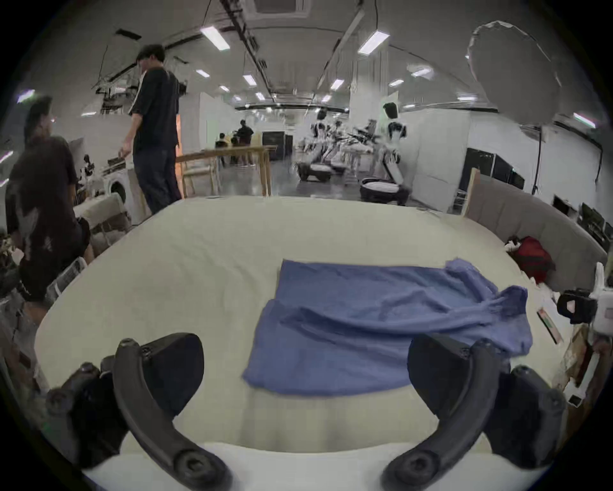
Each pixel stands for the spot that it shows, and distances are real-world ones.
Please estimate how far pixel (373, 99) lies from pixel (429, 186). 382 centimetres.
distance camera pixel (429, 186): 251 centimetres.
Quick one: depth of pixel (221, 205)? 84 centimetres.
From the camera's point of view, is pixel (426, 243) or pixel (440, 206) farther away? Pixel (440, 206).
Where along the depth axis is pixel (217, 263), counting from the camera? 43 centimetres.
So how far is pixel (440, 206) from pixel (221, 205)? 302 centimetres.
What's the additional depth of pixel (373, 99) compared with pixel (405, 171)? 110 centimetres.
